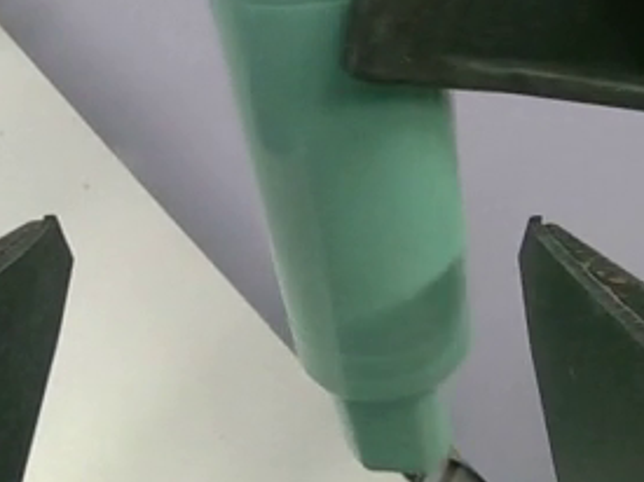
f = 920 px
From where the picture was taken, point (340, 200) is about 127 mm away.
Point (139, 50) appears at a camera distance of 724 mm.
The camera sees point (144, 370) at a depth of 614 mm.
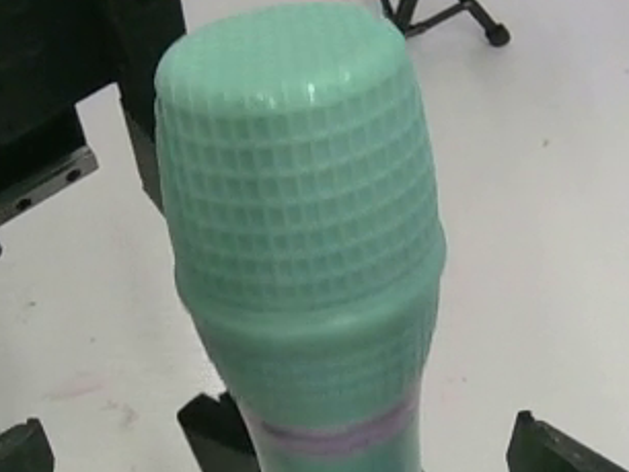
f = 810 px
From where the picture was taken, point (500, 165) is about 631 mm away.
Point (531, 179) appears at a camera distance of 629 mm.
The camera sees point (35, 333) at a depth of 527 mm.
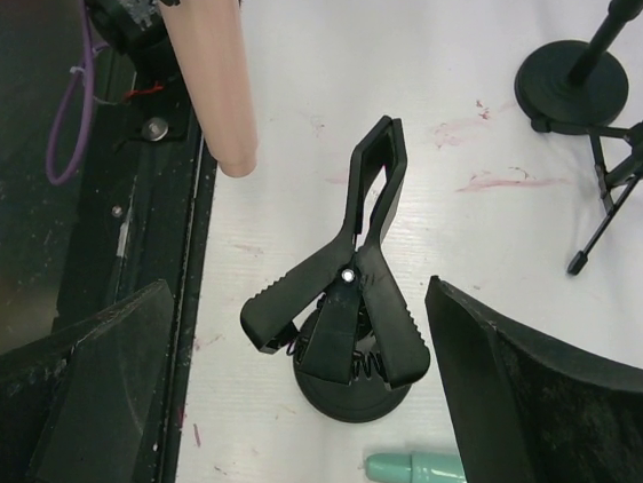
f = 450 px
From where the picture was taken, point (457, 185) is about 451 mm away.
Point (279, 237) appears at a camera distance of 452 mm.
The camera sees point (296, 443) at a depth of 394 mm.
